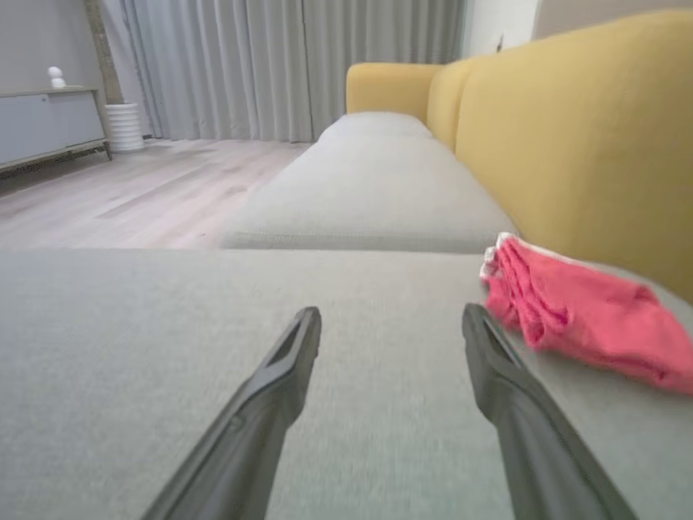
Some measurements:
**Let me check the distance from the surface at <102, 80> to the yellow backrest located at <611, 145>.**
around 368.0 centimetres

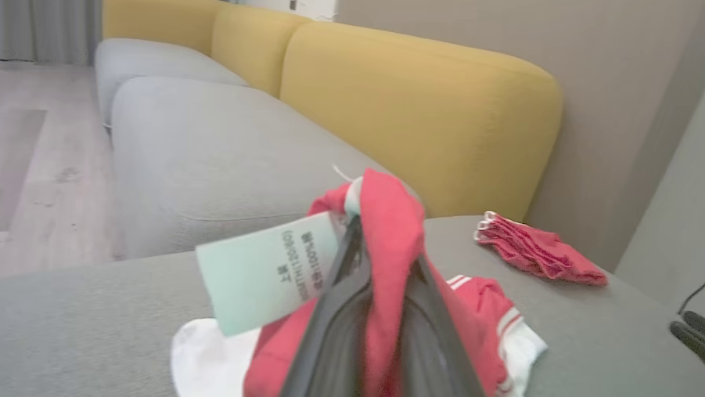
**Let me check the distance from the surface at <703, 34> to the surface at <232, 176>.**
around 100.7 centimetres

